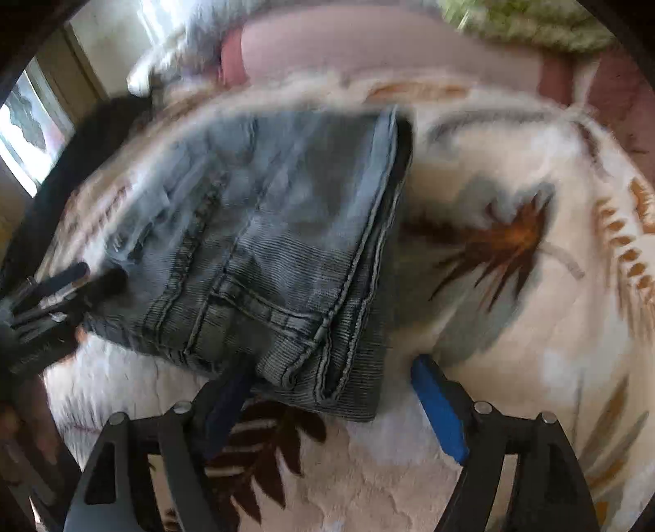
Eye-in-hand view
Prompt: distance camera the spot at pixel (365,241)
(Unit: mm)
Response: 110

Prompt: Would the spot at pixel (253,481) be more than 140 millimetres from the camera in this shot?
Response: Nope

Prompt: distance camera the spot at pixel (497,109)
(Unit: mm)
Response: 222

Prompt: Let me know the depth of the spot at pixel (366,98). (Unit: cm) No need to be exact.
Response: 27

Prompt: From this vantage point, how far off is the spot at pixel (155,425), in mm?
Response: 56

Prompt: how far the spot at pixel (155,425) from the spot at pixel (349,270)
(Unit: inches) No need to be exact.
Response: 4

